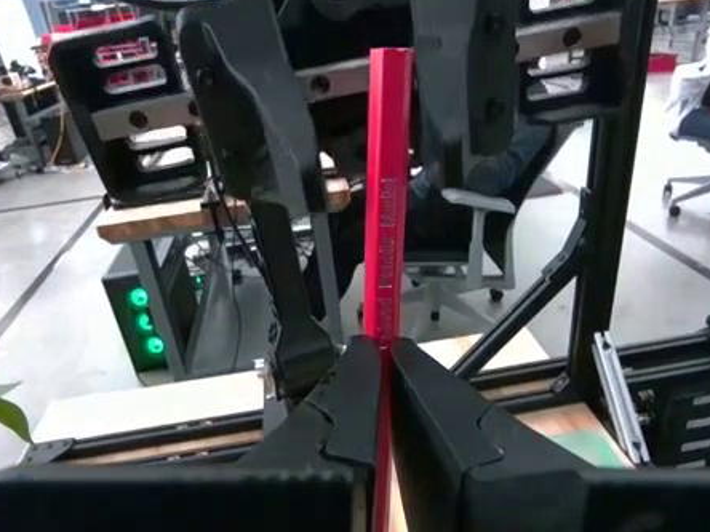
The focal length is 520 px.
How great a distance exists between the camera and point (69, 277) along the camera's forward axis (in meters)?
3.39

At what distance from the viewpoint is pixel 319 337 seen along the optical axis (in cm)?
61.1

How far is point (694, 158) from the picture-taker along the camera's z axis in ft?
13.05

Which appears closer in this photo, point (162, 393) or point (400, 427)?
point (400, 427)

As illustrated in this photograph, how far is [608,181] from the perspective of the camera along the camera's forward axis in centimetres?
54.6

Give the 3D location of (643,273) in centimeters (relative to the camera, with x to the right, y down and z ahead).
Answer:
(148.0, 4.2, 267.4)

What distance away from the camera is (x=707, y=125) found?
9.995 ft

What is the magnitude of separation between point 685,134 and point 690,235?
2.100 ft

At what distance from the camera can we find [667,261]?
2763mm

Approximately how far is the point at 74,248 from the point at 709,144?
169.93 inches

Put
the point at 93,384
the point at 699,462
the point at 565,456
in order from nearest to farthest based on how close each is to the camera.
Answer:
the point at 565,456
the point at 699,462
the point at 93,384

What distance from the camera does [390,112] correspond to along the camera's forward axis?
92mm

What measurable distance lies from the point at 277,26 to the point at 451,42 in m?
0.05

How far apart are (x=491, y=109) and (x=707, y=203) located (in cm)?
387.5

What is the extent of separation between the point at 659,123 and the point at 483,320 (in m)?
3.53

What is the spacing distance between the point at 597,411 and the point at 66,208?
200.29 inches

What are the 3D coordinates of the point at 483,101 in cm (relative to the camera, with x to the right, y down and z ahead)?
(3.6, -4.7, 14.8)

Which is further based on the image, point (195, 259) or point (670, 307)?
point (195, 259)

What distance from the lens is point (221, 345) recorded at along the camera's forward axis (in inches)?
84.93

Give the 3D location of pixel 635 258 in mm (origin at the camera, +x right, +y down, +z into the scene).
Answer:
(1518, -42, 2822)

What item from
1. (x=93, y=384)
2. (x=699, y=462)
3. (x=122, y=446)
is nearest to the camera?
(x=122, y=446)

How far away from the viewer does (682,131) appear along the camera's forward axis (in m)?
3.15

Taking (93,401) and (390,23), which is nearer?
(390,23)
